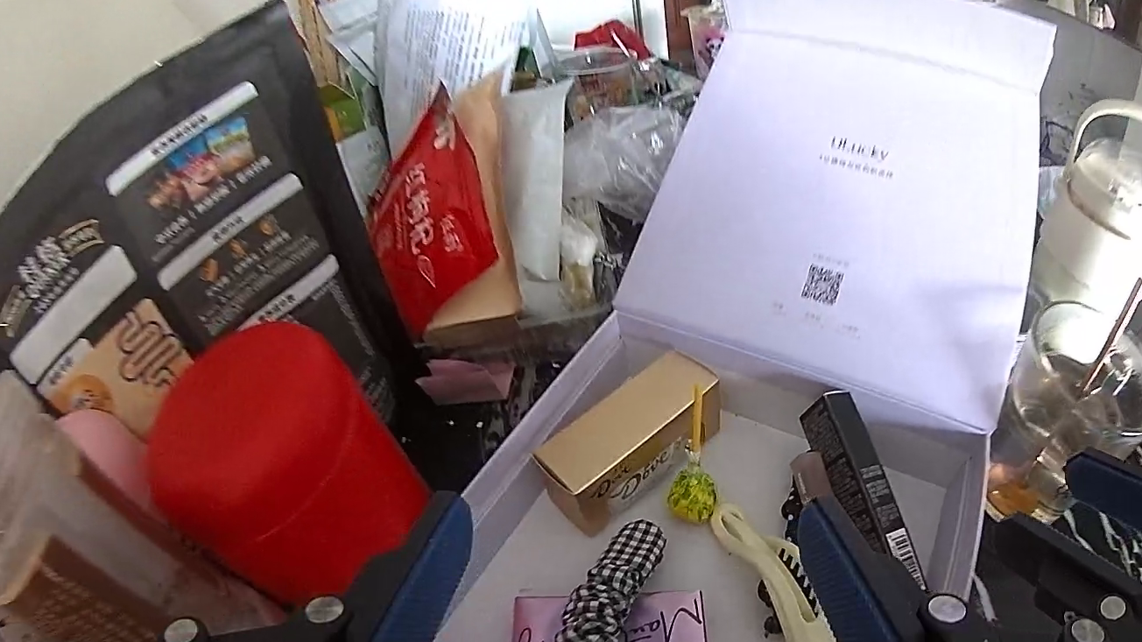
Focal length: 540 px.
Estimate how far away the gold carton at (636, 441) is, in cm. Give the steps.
Real size ~ 5.1 cm
Edges: (602, 400), (664, 474)
Size in pixels = sqrt((664 - 602)**2 + (474 - 400)**2) = 97 px
Depth = focal length * real size / size in pixels = 540 * 5.1 / 97 = 28.4 cm
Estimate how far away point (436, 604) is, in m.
0.092
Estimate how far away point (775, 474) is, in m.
0.288
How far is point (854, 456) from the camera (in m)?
0.237
